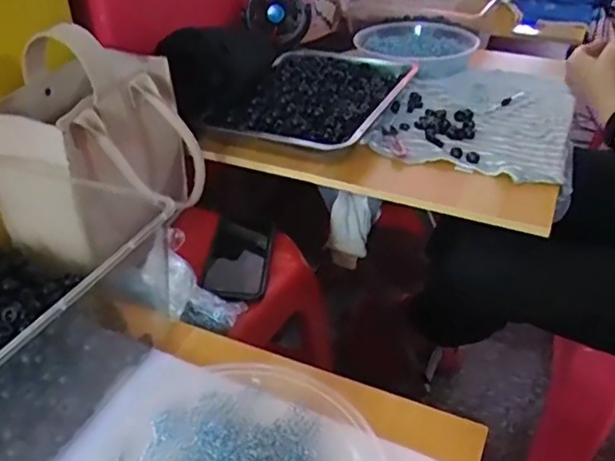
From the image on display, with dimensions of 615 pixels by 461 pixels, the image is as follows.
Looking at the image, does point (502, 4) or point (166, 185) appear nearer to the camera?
point (166, 185)

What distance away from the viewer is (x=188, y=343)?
1.918 feet

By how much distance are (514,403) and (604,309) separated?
0.375 metres

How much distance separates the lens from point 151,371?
556 mm

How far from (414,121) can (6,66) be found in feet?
1.805

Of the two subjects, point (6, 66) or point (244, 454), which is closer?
point (244, 454)

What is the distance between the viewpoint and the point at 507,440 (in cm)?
101.8

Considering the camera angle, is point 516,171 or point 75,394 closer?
point 75,394

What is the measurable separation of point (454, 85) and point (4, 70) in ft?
2.134

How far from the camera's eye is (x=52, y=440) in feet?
1.594

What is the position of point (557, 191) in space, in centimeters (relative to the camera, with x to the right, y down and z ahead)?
(31.4, -4.9, 73.2)

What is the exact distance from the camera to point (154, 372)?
1.824 ft

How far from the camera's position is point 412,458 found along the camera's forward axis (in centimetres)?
48.0

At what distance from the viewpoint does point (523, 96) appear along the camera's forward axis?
0.894 m

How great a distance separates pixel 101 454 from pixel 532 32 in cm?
110.2

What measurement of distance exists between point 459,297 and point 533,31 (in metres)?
0.664

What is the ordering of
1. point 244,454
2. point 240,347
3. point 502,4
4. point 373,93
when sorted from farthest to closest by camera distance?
point 502,4, point 373,93, point 240,347, point 244,454

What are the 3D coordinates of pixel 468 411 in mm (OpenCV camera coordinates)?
(296, 334, 1062)

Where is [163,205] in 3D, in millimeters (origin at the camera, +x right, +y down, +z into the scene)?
(-133, -23, 534)

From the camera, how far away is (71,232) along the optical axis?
676 millimetres

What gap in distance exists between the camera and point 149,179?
761 millimetres

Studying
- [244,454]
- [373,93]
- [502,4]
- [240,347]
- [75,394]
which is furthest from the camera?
[502,4]

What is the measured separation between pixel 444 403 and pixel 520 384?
15.3 centimetres
